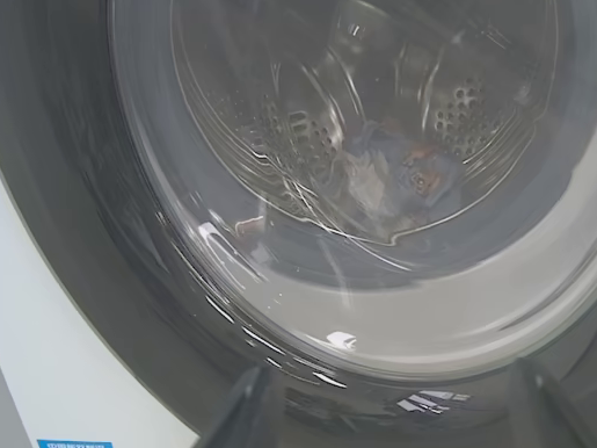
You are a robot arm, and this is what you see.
### At what distance from the camera does the spot at (90, 105) appear?
(A) 10.1 in (B) 31.8 in (C) 14.8 in (D) 21.7 in
(C)

### How far is the spot at (29, 268) from the spot at (15, 29)?
(A) 7.0 in (B) 11.4 in
(A)

### Is the spot at (143, 139) or is the spot at (111, 388) the farther one from the camera?
(A) the spot at (111, 388) (B) the spot at (143, 139)
(A)

### How far back from the lens is the spot at (29, 268)?
(A) 17.6 in (B) 7.3 in (C) 11.3 in (D) 4.7 in
(A)

### What distance separates the spot at (15, 29) from the camera?
(A) 9.0 in (B) 13.4 in (C) 20.0 in (D) 6.1 in
(B)

### Is the spot at (89, 404) less than 50 in from the camera?
(A) Yes (B) No
(A)

### Guess how far the spot at (82, 362) is from the lens.
(A) 3.7 in (B) 11.1 in (C) 19.1 in (D) 6.4 in
(C)

### How far do you reckon the spot at (143, 139) is from the spot at (111, 388)?
(A) 13.6 in (B) 5.5 in (C) 21.4 in (D) 8.7 in
(D)

